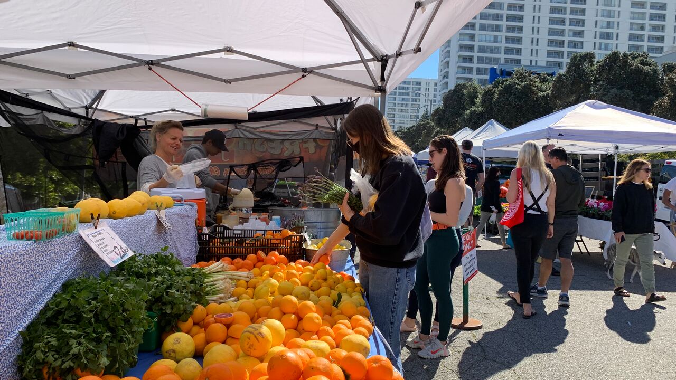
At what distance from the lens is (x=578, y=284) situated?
6141 millimetres

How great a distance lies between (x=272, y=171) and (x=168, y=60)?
334 centimetres

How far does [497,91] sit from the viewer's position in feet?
108

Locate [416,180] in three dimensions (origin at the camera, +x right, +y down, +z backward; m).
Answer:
(0.41, -0.05, -2.09)

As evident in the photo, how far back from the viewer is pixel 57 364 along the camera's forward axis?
44.3 inches

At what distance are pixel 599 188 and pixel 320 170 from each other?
9.73 m

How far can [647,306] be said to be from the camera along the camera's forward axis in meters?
5.11

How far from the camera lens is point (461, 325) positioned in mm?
4348

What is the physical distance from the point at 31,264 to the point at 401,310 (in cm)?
180

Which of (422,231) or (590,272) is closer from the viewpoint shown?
(422,231)

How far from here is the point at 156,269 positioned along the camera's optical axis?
176 cm

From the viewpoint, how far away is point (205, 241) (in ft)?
9.82

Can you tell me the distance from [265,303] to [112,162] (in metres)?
5.59

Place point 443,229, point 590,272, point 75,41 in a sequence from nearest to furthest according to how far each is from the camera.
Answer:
point 443,229 < point 75,41 < point 590,272

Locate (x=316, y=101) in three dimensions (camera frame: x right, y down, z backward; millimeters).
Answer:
(-390, -1584, -7086)

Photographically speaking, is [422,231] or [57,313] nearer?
[57,313]

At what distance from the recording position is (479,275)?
657cm

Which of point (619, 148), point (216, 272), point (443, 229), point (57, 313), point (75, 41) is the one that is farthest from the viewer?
point (619, 148)

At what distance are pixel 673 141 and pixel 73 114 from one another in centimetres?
957

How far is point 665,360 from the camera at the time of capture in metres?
3.64

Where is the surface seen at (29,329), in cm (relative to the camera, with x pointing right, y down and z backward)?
(-94, 42, -121)

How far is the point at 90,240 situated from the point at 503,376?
3.26 metres

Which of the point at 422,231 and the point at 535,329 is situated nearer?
the point at 422,231
